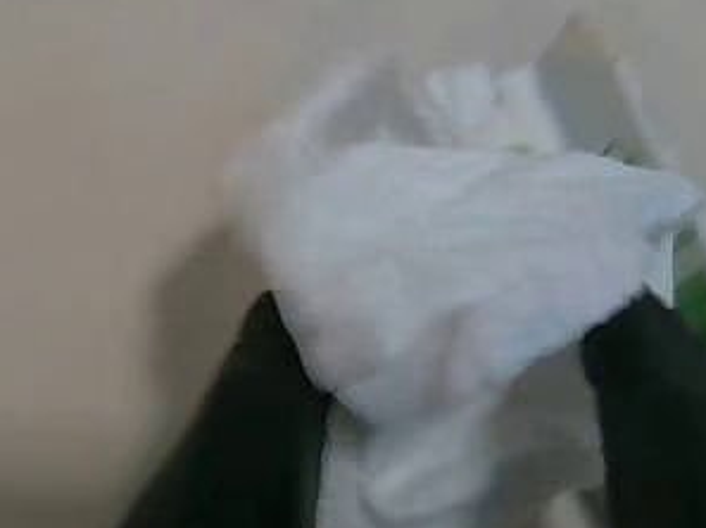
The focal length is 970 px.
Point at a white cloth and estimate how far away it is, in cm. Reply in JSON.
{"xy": [431, 272], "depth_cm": 8.8}
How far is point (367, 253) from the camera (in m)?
0.09
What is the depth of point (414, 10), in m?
0.14
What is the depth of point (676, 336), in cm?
8.0
